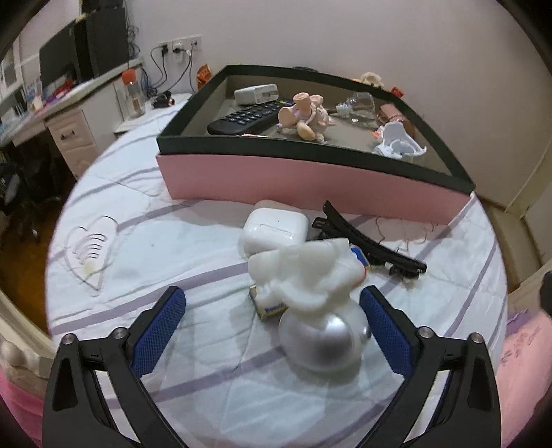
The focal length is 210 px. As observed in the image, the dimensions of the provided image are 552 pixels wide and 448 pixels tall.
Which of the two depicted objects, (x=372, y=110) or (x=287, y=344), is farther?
(x=372, y=110)

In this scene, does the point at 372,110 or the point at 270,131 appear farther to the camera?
the point at 372,110

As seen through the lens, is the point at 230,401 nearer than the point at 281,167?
Yes

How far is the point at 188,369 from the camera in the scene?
0.303ft

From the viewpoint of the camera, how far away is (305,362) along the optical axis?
81 mm

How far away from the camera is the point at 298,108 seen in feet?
0.57

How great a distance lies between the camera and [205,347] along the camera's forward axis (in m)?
0.10

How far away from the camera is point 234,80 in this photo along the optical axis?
10.52 inches

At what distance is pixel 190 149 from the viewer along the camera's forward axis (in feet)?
0.41

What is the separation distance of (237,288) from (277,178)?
7.7 centimetres

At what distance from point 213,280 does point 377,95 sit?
35.8cm

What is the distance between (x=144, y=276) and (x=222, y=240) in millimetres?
61

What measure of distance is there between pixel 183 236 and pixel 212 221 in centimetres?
2.4

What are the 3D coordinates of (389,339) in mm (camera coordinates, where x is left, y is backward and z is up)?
(-51, -71, -48)

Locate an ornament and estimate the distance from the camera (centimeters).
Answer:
(317,303), 7.5 centimeters

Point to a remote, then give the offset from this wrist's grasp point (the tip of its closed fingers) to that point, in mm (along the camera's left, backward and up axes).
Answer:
[248, 119], offset (23, -72, 148)

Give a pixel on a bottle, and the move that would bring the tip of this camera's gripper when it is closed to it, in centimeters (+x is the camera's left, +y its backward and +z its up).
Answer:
[361,107], offset (-12.9, -11.8, 20.5)

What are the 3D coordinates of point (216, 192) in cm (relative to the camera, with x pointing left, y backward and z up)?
(4.1, -15.6, 2.6)

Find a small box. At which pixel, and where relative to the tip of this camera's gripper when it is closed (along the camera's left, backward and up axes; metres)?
(267, 303), offset (0.001, 0.045, 0.002)

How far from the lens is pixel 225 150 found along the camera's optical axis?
0.13 meters

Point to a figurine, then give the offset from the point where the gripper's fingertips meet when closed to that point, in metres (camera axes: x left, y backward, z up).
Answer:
(304,115), offset (-0.031, -0.047, 0.139)

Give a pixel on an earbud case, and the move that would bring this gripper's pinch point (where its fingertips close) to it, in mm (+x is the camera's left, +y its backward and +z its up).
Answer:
[274,228], offset (-2, -4, 33)

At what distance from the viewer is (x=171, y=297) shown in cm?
9.5
